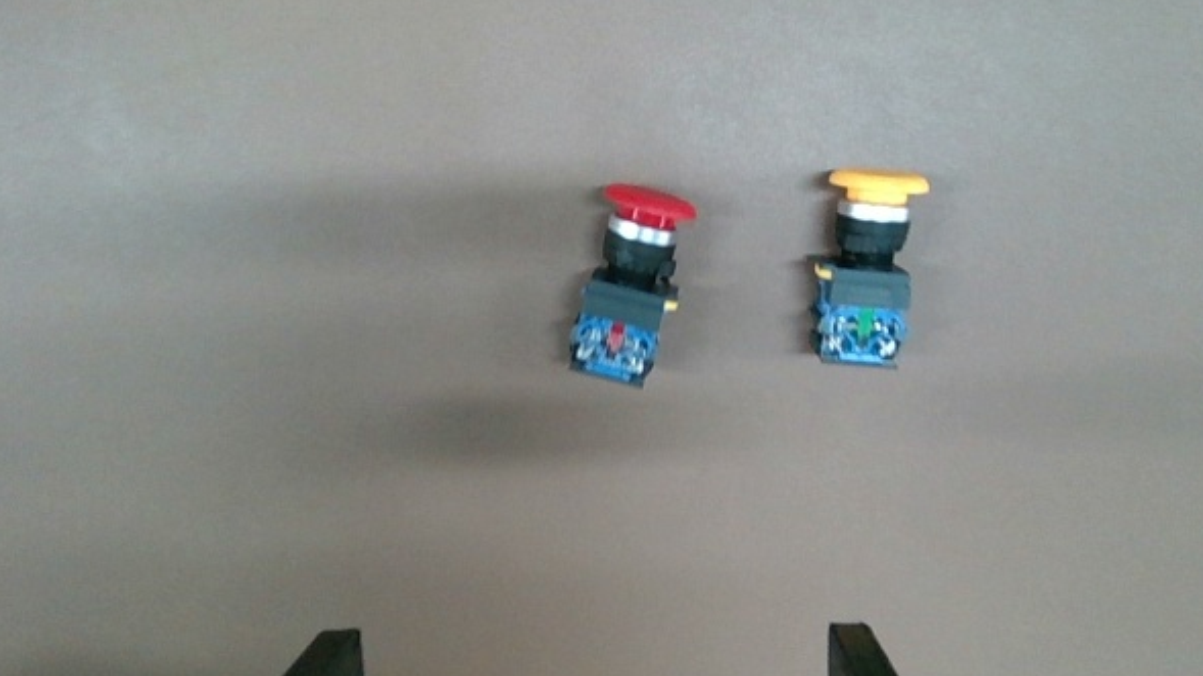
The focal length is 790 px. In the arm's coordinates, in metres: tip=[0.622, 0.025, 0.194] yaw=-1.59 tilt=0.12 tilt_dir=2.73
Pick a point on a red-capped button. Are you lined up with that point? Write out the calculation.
Red-capped button: at (650, 207)
Where the gripper would land: (639, 386)
Error right in the picture ~ 0.006 m
Error up in the picture ~ 0.082 m
Picture right, in the arm's axes = (cos(yaw), sin(yaw)) = (cos(-1.59), sin(-1.59)) = (-0.019, -1.000)
Picture up, in the arm's axes = (-sin(yaw), cos(yaw)) = (1.000, -0.019)
Move = error right * picture right + error up * picture up = 0.006 * (-0.019, -1.000) + 0.082 * (1.000, -0.019) = (0.082, -0.008) m
Goal = tip + move = (0.622, 0.025) + (0.082, -0.008) = (0.704, 0.017) m
Distance to move = sqrt(0.082**2 + (-0.008)**2) = 0.082 m
Lined up (within 0.02 m)? 0.082 >= 0.02, so no
